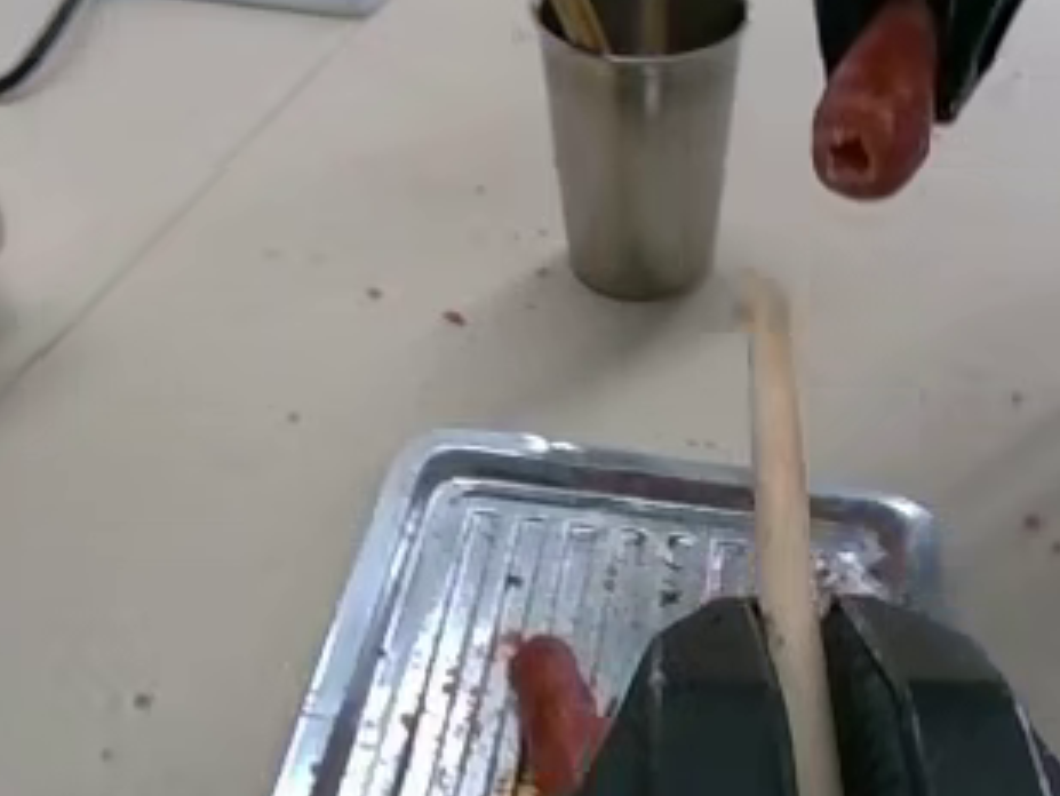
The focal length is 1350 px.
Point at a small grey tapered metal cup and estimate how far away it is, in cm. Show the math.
Position in the image: (643, 108)
Opposite edges: (554, 130), (728, 130)
Apparent size = 728 - 554 = 174 px
Physical size ≈ 4.9 cm
Distance = focal length × physical size / apparent size = 1350 × 4.9 / 174 = 38.0 cm
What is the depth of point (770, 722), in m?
0.08
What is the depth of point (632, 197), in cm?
37.9
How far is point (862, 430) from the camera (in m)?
0.36
